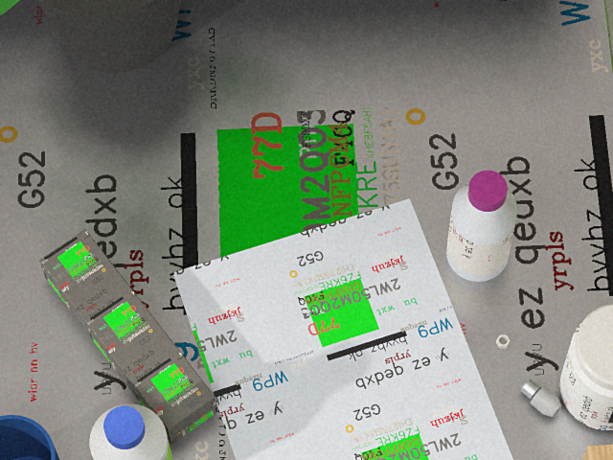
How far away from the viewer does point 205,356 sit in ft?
5.331

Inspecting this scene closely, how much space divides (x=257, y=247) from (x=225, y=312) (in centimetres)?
6.4

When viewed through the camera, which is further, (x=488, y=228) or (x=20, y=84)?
(x=20, y=84)

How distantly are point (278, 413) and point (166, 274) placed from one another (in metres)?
0.155

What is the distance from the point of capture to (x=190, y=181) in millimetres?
1691

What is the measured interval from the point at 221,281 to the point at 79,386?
0.147 meters

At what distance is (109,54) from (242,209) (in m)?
0.175

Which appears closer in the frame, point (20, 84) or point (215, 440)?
point (215, 440)

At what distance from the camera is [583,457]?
1.554 meters

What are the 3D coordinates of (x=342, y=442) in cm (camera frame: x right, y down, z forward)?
(2.9, 17.0, 159.3)

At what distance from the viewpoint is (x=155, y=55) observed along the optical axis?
1731 millimetres

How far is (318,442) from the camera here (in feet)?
5.229

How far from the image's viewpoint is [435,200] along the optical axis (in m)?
1.681

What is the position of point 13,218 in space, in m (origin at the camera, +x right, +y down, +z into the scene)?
(-0.248, -0.009, 1.679)

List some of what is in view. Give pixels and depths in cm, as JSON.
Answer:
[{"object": "box", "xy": [128, 335], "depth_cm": 159.4}, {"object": "bottle", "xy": [481, 227], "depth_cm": 156.3}]

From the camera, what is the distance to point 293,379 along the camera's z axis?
1.616m

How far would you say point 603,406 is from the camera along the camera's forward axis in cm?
154.1

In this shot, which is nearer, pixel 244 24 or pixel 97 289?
pixel 97 289
